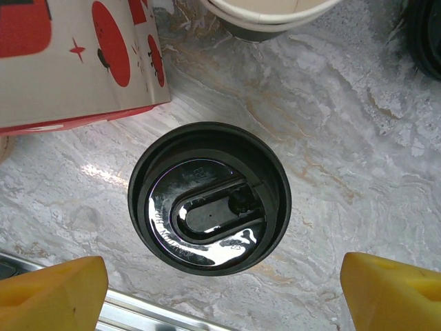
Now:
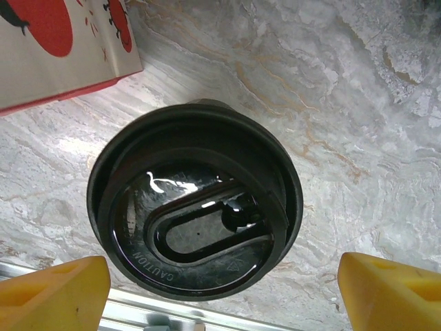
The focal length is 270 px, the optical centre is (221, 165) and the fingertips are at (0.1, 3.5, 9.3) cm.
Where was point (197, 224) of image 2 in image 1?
[210, 208]
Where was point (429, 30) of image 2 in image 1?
[404, 76]
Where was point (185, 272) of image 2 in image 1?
[198, 248]
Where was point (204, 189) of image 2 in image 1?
[216, 180]
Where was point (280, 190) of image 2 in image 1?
[274, 188]
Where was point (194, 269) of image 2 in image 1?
[205, 246]
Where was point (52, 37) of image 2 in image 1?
[120, 74]
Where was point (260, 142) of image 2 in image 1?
[259, 150]
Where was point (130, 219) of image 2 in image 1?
[161, 202]
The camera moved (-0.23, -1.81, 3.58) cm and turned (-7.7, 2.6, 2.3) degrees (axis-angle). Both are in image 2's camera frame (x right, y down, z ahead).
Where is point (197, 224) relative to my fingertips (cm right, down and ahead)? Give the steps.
Match in image 1: (210, 208)
Lens distortion: small
Corrected for the turn = (210, 208) rotated by (7.7, -2.6, -2.3) degrees = (199, 172)
Parallax in y = 172 - 224 = -52 px
Pixels from centre = 172 - 165 = 7 px
Depth = (focal length × move down - pixels from centre × move ahead) / parallax = (270 × (-1.81) - 7 × 3.58) / (-52) = (-488.7 - 25.06) / (-52) = -513.76 / (-52) = 9.9 cm
Right of the camera = (x - centre x) × depth / focal length = (197 - 221) × 9.9 / 270 = -0.9 cm
Down from the camera = (y - centre y) × depth / focal length = (224 - 165) × 9.9 / 270 = 2.2 cm
Offset = (right, down, depth) - fingertips = (-0.9, 2.2, 9.9) - (0.1, 3.5, 9.3) = (-1.0, -1.3, 0.6) cm
Between the fingers? maybe
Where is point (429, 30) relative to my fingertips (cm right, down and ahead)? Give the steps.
Match in image 1: (404, 76)
Lens distortion: small
Corrected for the turn = (404, 76) rotated by (7.7, -2.6, -2.3) degrees = (392, 30)
Parallax in x = 392 - 429 = -37 px
Pixels from centre = 392 - 221 = 171 px
Depth = (focal length × move right - pixels from centre × move ahead) / parallax = (270 × (-0.23) - 171 × 3.58) / (-37) = (-62.1 - 612.18) / (-37) = -674.28 / (-37) = 18.2 cm
Right of the camera ≈ 14.2 cm
Down from the camera ≈ -9.2 cm
Offset = (right, down, depth) - fingertips = (14.2, -9.2, 18.2) - (0.1, 3.5, 9.3) = (14.1, -12.7, 8.9) cm
Between the fingers? no
